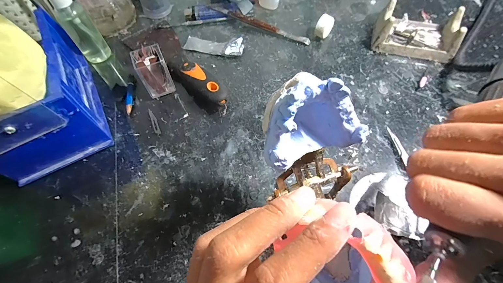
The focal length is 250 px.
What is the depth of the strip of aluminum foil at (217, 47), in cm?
35.7
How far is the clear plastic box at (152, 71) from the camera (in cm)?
30.7
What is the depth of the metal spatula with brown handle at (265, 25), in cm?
37.6
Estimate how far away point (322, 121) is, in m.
0.143
